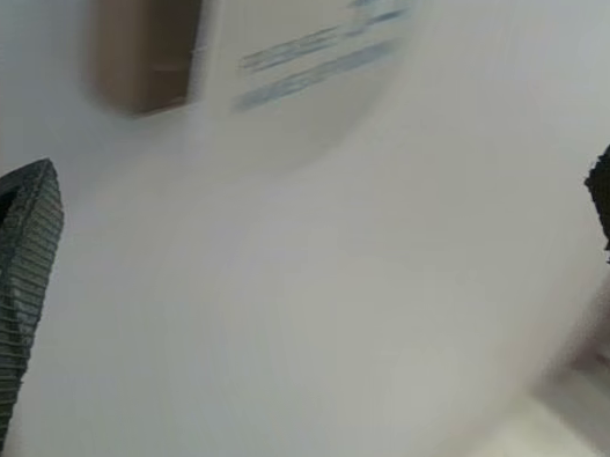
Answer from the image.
<question>how far is point column 28, row 124 from point column 528, row 201 in real life
Use cm.</question>
<answer>About 50.8 centimetres</answer>
<question>Which is the more faraway one, point column 432, row 356 or point column 72, row 303?</question>
<answer>Point column 432, row 356</answer>
<question>Please tell me the depth of point column 116, row 222 as seen from the camera. Use cm.</question>
<answer>About 28.6 centimetres</answer>
<question>What's the depth to point column 528, row 201? Use cm.</question>
<answer>About 65.4 centimetres</answer>
